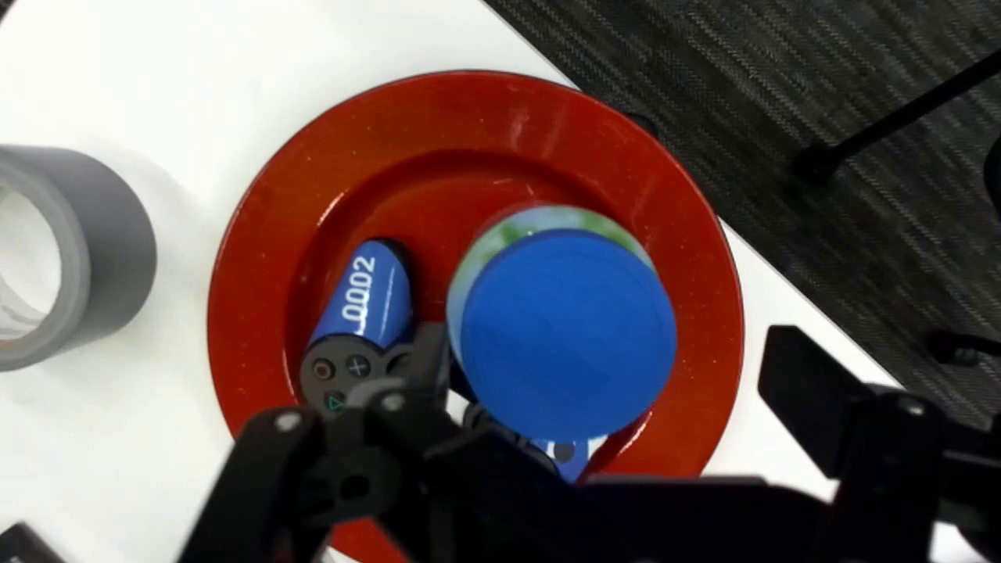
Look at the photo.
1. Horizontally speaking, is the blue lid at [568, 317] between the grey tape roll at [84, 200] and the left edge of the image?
No
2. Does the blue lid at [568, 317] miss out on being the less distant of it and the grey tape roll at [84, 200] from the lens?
No
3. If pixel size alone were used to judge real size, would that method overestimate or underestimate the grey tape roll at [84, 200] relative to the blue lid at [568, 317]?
Underestimate
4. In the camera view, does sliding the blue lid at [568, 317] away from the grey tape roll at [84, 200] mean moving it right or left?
Right
